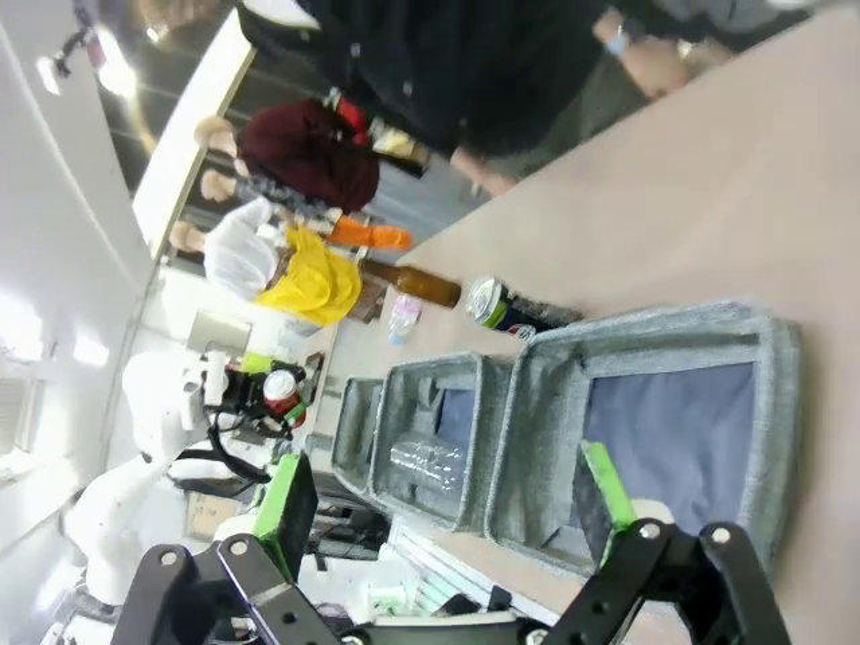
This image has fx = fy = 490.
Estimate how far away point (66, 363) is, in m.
3.087
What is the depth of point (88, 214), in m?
2.894
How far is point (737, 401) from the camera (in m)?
0.333
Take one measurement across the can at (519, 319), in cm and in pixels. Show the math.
True size ≈ 4.5 cm
Edges: (513, 334), (528, 298)
Apparent size = √((528 − 513)² + (334 − 298)²) = 39 px
